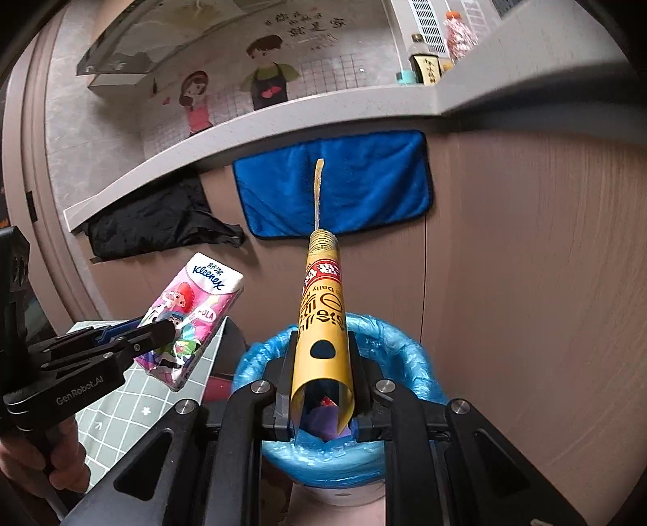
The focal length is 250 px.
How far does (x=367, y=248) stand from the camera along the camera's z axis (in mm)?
462

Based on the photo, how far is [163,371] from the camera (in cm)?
14.8

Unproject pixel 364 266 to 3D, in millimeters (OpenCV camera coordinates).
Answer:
(82, -17, 480)

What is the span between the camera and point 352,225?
43.3cm

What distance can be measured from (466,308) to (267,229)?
386 mm

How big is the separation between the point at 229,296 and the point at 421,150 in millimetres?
358

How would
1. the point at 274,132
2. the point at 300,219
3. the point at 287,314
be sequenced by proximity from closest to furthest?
the point at 274,132
the point at 300,219
the point at 287,314

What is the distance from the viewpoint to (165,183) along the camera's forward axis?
480 mm

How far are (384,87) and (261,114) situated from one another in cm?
20.9

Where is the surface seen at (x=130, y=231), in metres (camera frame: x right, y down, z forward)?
(-0.550, -0.124, 0.554)

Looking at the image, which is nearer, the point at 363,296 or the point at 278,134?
the point at 278,134

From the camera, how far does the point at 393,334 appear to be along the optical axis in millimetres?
314

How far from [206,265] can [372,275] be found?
0.35 metres

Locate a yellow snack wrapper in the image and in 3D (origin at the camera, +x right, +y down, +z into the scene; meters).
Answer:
[321, 319], at (0.000, 0.017, 0.096)

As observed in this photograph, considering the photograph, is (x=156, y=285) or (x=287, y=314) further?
(x=156, y=285)

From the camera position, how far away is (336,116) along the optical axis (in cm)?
33.8

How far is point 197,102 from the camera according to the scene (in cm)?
86.5

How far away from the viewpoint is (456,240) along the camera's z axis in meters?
0.38
